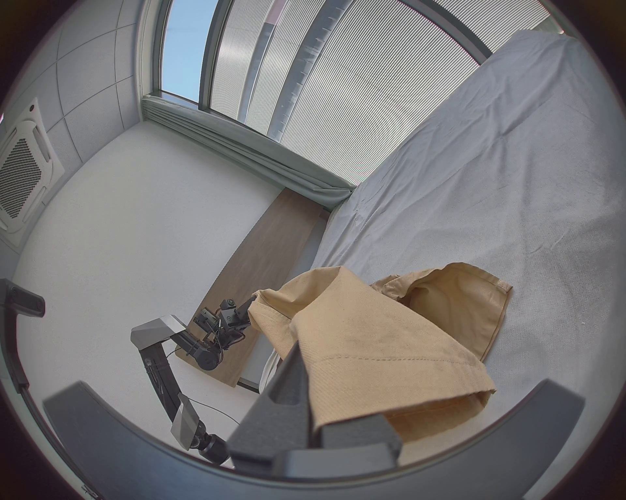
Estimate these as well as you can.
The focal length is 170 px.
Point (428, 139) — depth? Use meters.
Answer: approx. 0.550 m
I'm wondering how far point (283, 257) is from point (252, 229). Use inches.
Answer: approx. 12.0 in
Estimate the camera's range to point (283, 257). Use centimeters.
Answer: approx. 117.4 cm
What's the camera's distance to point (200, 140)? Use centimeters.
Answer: approx. 122.3 cm
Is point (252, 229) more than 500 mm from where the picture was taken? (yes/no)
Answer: yes
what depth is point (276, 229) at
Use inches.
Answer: approx. 49.1 in
